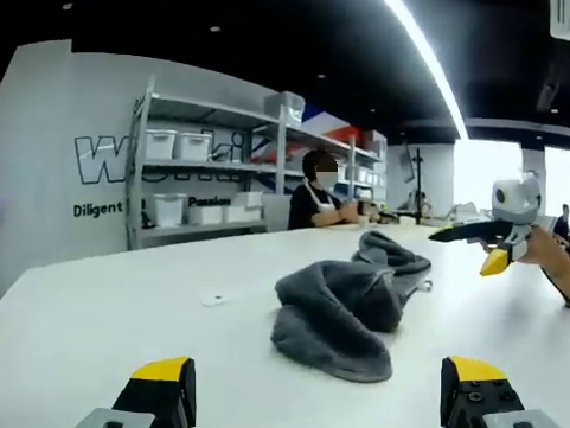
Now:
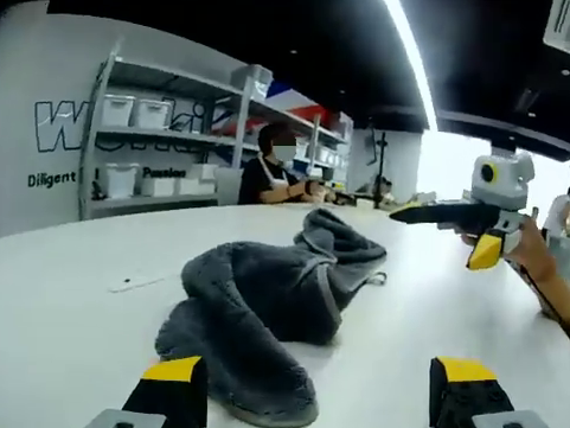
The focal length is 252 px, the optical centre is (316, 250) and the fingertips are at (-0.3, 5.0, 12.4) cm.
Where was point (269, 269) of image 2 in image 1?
[349, 279]
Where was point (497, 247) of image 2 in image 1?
[504, 257]
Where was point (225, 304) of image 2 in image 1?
[325, 303]
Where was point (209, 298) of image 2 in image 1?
[309, 301]
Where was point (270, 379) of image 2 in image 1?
[359, 350]
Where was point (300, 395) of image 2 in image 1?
[380, 358]
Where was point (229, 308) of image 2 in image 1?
[327, 306]
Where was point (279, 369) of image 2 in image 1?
[366, 343]
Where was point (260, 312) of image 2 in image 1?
[348, 307]
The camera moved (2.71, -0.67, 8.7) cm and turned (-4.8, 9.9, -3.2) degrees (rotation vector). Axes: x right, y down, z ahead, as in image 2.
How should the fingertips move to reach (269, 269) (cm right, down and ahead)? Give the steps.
Same point in image 1: (349, 279)
Lens distortion: small
With the camera's turn undone = (349, 279) rotated by (4.8, -9.9, 3.2) degrees = (304, 258)
Shift in x = 304 - 269 = 35 px
Pixels from centre = 304 - 316 = -12 px
Depth = (focal length * move right - pixels from centre * move ahead) / shift = (252 * 2.71 - (-12) * 8.7) / 35 = (682.92 - (-104.4)) / 35 = 787.32 / 35 = 22.5 cm
Right of the camera = (x - centre x) * depth / focal length = (269 - 316) * 22.5 / 252 = -4.2 cm
Down from the camera = (y - centre y) * depth / focal length = (269 - 250) * 22.5 / 252 = 1.7 cm
From the fingertips = (right, down, depth) - fingertips = (-4.2, 1.7, 22.5) - (-0.3, 5.0, 12.4) = (-3.9, -3.3, 10.1) cm
Between the fingers? no
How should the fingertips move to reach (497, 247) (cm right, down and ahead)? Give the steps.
Same point in image 1: (504, 257)
Lens distortion: too large to triangulate
Estimated depth: about 19.2 cm
Right of the camera: about 17.0 cm
Down from the camera: about -0.3 cm
From the fingertips = (right, down, depth) - fingertips = (17.0, -0.3, 19.2) - (-0.3, 5.0, 12.4) = (17.3, -5.3, 6.8) cm
Between the fingers? no
